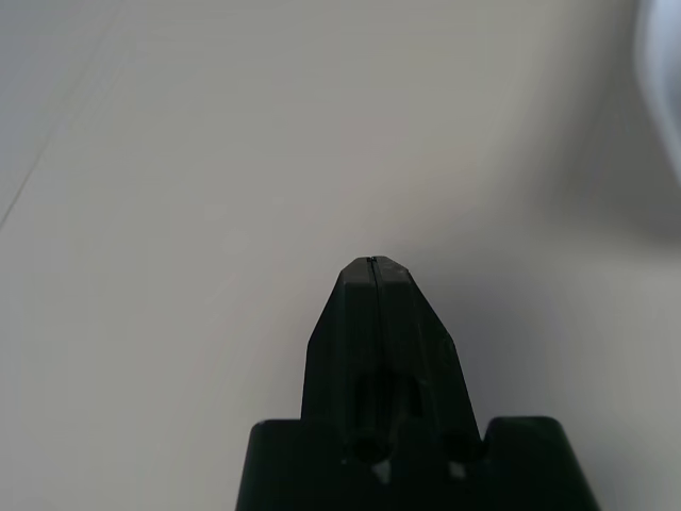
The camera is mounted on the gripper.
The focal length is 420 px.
Does pixel (595, 17) fall at a range of less than 37 cm from the camera? Return a boolean.

True

For the log: distance between pixel (348, 241) and pixel (129, 175)? Measure in cm.

About 16.9 cm.

Please compare pixel (403, 441) and pixel (200, 358) and say which is nearer to the camera.

Pixel (403, 441).

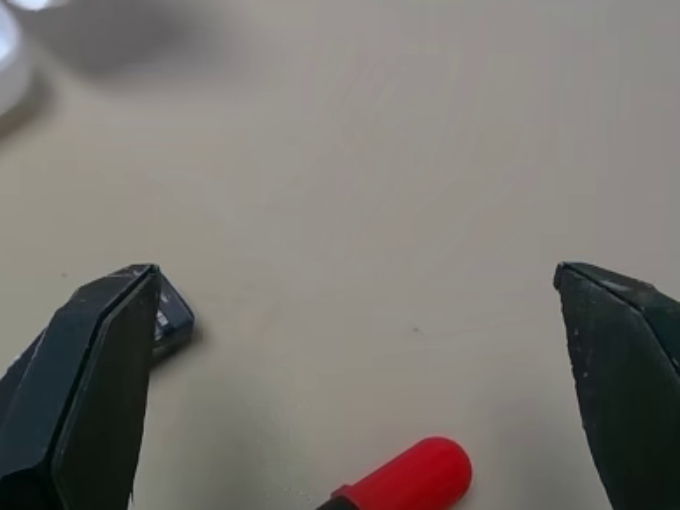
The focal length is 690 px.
Does pixel (99, 410) fall at a range of less than 6 cm from the camera? Return a boolean.

False

For the log: distance between pixel (425, 134) and pixel (99, 410)? Measure in cm.

About 16.8 cm.

Please compare pixel (379, 403) and pixel (97, 444) and say which is nearer to the camera.

Pixel (97, 444).

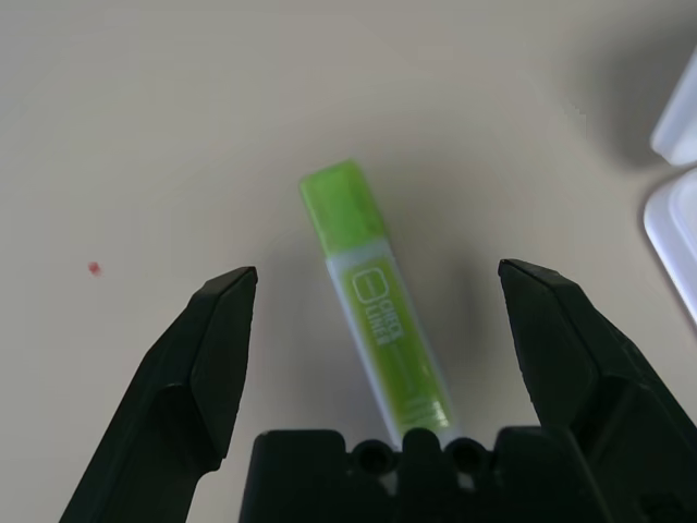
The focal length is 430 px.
Does pixel (508, 291) fall at a range of less than 8 cm from the camera? Return a boolean.

False

For the log: distance between pixel (549, 111) and pixel (592, 101)? Measure in cm.

About 1.8 cm.

